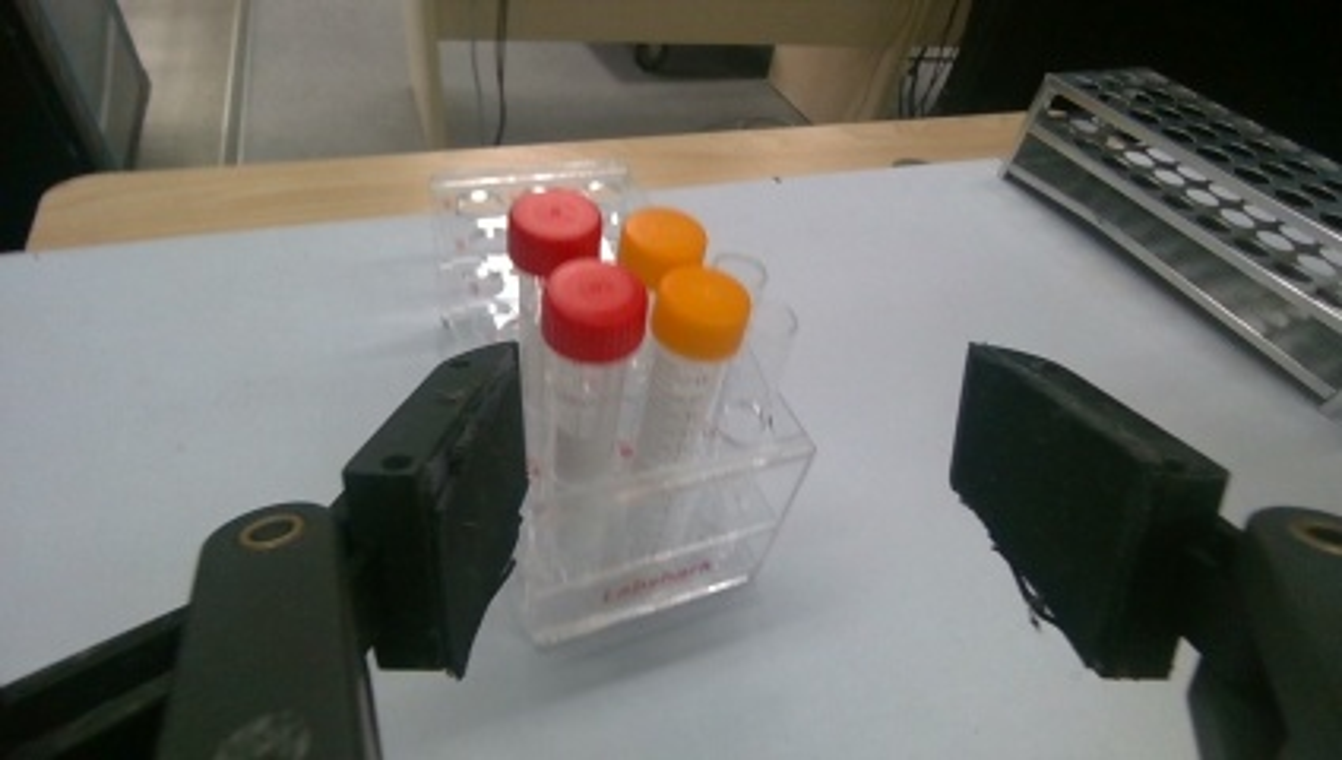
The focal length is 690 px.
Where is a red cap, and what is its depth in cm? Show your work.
Pixel: (593, 308)
Edges: (542, 304), (643, 318)
Size in pixels = √((643 − 542)² + (318 − 304)²) = 102 px
Physical size ≈ 2.0 cm
Depth = focal length × physical size / size in pixels = 690 × 2.0 / 102 = 13.5 cm
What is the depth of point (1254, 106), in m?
0.980
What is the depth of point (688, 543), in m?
0.202
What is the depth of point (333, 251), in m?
0.327
